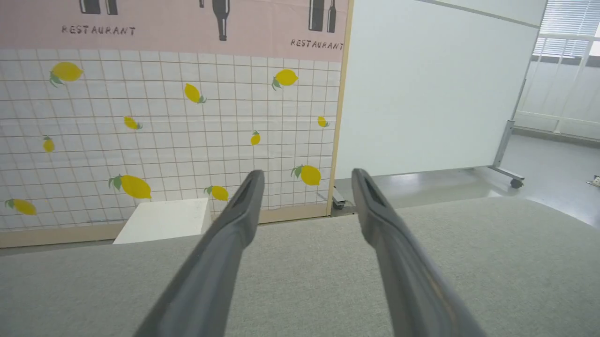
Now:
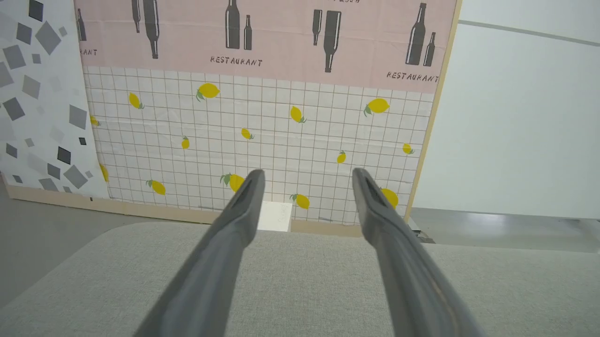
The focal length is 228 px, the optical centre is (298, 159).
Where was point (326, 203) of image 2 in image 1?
hidden
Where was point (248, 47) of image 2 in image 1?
[113, 12]
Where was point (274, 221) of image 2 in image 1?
[187, 221]
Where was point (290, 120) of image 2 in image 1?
[187, 101]
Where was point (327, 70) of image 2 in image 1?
[222, 38]
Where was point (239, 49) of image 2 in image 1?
[100, 14]
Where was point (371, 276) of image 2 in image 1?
[271, 277]
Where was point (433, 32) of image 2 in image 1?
out of view
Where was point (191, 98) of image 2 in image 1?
[42, 83]
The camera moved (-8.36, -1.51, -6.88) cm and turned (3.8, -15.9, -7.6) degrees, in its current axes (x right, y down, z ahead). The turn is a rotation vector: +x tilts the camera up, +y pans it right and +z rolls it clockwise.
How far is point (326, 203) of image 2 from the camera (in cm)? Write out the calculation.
In image 1: hidden, so can't triangulate
Depth ~ 92.5 cm
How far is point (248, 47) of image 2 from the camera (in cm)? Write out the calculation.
In image 1: (113, 12)
Lens distortion: too large to triangulate
Depth ~ 75.0 cm
